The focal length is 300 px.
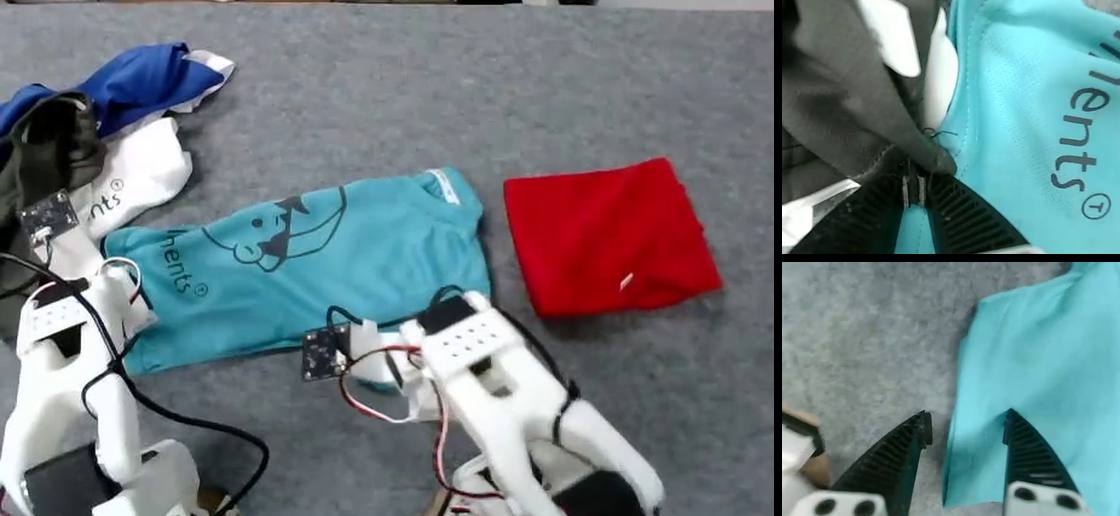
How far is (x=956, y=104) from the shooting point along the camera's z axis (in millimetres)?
126

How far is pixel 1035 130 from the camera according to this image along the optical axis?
0.436ft

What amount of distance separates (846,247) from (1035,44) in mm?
101

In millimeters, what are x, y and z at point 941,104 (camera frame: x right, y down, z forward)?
(-4, -9, 122)

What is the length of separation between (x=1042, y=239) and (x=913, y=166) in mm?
66

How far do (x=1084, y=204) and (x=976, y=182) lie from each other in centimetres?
4.9

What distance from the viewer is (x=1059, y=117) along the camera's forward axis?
13.3 centimetres

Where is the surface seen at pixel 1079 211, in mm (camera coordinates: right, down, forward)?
(56, 37, 140)

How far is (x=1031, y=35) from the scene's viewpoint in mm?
126

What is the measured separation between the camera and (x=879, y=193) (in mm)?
106

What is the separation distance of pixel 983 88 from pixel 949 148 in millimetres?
29

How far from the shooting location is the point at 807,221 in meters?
0.123

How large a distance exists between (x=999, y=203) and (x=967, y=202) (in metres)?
0.036

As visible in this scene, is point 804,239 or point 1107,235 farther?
point 1107,235

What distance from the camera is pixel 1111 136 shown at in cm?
13.7

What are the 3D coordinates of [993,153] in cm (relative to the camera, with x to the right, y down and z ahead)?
(1.8, 1.1, 13.3)

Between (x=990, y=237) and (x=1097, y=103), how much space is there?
0.079m

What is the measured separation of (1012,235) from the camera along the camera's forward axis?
0.290ft

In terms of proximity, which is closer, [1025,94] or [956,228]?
[956,228]

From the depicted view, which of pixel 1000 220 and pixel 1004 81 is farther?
pixel 1004 81

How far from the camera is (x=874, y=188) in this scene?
0.107 meters
